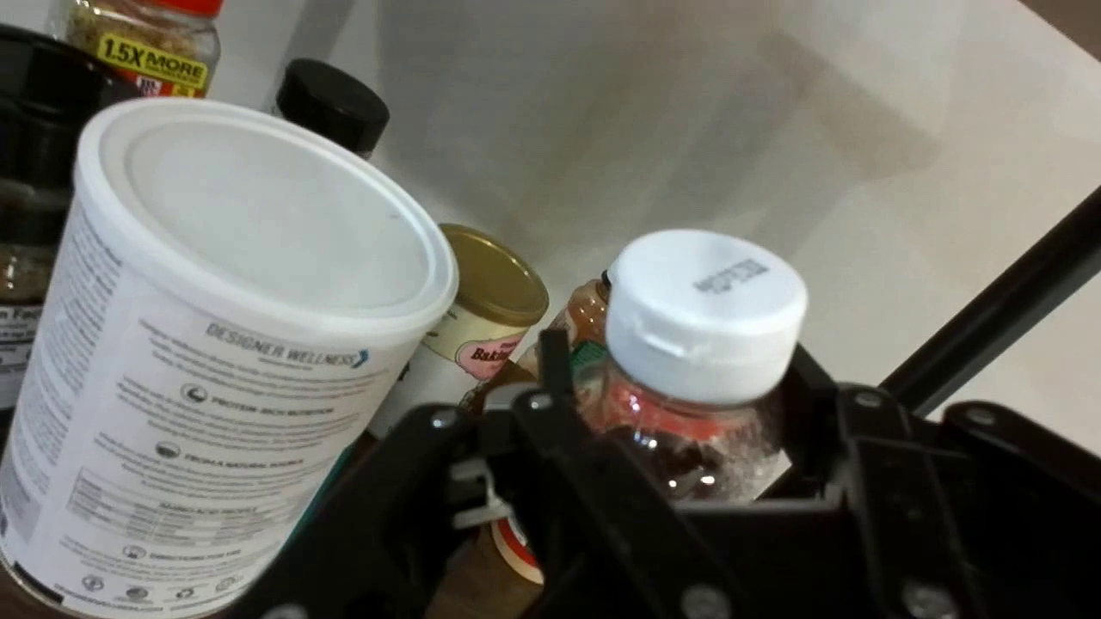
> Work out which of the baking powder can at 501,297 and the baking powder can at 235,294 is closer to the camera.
Depth-wise, of the baking powder can at 501,297 and the baking powder can at 235,294, the nearer is the baking powder can at 235,294.
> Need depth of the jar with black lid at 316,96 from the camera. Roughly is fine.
The camera sees the jar with black lid at 316,96 at a depth of 12 in.
